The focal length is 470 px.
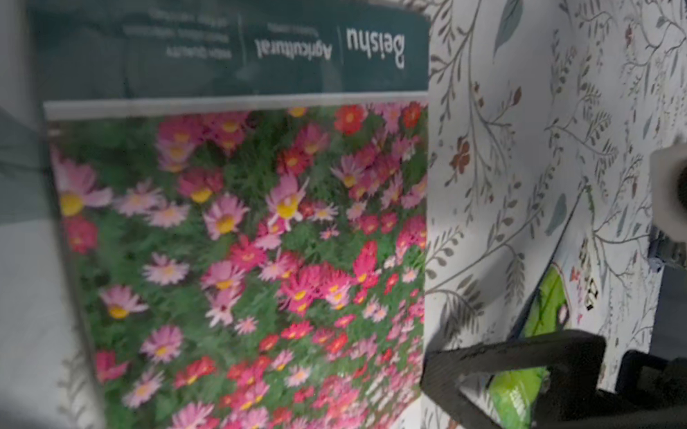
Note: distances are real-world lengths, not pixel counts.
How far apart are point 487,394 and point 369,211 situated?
136mm

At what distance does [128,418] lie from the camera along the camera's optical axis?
9.5 cm

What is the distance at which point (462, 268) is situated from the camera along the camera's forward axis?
7.54 inches

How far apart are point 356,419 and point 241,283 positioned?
2.70 inches

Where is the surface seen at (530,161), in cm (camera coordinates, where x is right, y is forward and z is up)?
(9.1, 22.7, 2.4)

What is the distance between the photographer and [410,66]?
148mm

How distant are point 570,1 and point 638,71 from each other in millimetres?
156

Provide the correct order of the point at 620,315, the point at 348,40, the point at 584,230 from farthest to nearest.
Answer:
1. the point at 620,315
2. the point at 584,230
3. the point at 348,40

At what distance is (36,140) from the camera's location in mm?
78

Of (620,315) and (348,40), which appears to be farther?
(620,315)

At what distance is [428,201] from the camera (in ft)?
0.547

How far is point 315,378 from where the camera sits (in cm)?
13.5

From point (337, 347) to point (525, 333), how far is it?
0.141 m

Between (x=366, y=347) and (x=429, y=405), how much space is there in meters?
0.055

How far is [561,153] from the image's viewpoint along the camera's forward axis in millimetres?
256

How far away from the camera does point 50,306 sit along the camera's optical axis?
0.083 m

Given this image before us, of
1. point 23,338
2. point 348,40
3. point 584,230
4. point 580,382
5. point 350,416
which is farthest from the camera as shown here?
point 584,230

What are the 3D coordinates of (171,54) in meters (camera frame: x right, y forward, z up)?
(-0.034, 0.093, 0.029)

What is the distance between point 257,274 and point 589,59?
24.3cm

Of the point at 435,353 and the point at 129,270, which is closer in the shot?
the point at 129,270

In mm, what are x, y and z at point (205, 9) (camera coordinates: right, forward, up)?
(-28, 97, 39)

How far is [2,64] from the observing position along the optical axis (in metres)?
0.074
